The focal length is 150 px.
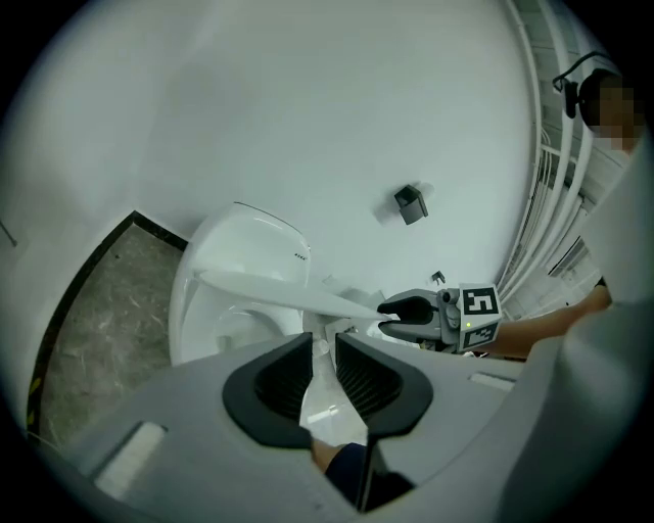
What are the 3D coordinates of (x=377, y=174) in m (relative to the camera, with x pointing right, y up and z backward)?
(0.251, 0.408, -0.665)

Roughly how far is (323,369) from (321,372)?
3.3 centimetres

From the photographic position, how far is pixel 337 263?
1.036 meters

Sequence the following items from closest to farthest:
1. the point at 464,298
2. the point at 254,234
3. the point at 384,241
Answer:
the point at 464,298
the point at 254,234
the point at 384,241

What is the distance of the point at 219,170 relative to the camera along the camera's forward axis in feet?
1.681

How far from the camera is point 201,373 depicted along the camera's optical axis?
0.050 metres

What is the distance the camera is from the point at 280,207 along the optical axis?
0.696 m

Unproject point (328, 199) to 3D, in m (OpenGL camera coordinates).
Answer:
(0.016, 0.287, -0.716)

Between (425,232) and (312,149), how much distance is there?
93.4 cm

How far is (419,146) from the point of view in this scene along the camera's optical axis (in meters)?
0.585

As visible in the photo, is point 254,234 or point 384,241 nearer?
point 254,234

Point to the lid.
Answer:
(275, 292)

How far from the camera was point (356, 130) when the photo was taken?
0.517 metres

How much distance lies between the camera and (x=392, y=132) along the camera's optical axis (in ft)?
1.752

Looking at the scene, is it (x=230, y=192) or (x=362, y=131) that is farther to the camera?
(x=230, y=192)

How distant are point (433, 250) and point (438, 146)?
2.779ft

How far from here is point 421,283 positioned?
1522 mm

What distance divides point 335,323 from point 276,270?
1002 millimetres
